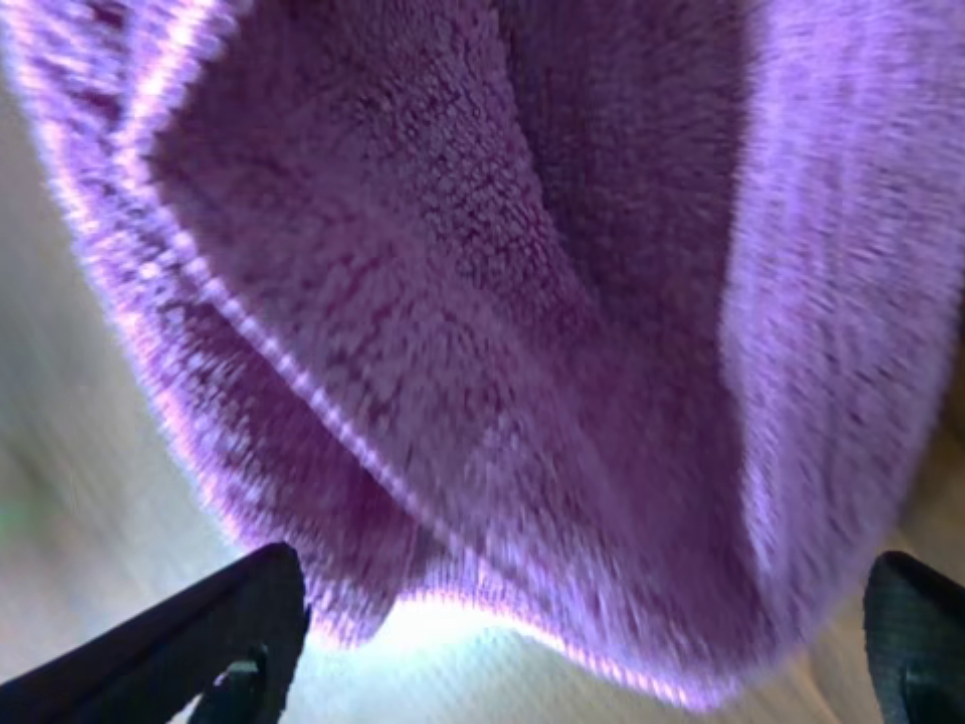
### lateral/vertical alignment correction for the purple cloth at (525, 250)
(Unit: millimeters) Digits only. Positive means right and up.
-10, 41

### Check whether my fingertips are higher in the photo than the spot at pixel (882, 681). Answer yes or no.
yes

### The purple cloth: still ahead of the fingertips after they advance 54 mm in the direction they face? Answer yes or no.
no

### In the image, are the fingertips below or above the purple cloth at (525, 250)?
below

